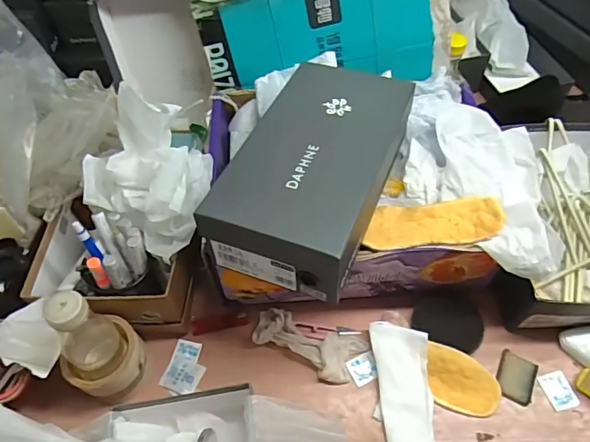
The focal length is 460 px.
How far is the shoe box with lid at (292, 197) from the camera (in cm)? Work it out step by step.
Opposite edges: (345, 68), (260, 278)
Real size ≈ 27.5 cm
Size in the image = √((345 − 260)² + (278 − 68)²) = 227 px
Distance from the camera = focal length × real size / size in the image = 460 × 27.5 / 227 = 55.7 cm
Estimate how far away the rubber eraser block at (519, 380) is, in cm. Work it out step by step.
Opposite edges: (505, 349), (527, 405)
Real size ≈ 7.9 cm
Size in the image = √((527 − 505)² + (405 − 349)²) = 60 px
Distance from the camera = focal length × real size / size in the image = 460 × 7.9 / 60 = 60.6 cm
